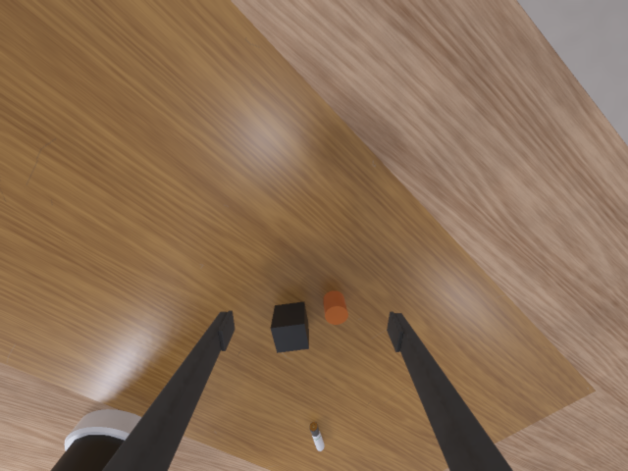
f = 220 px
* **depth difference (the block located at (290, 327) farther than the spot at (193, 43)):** 1.9 in
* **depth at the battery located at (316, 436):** 10.8 in
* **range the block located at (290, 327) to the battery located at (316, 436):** 7.6 in
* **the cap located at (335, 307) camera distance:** 7.3 in
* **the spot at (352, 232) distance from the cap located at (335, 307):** 2.5 in
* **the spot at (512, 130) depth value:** 6.3 in
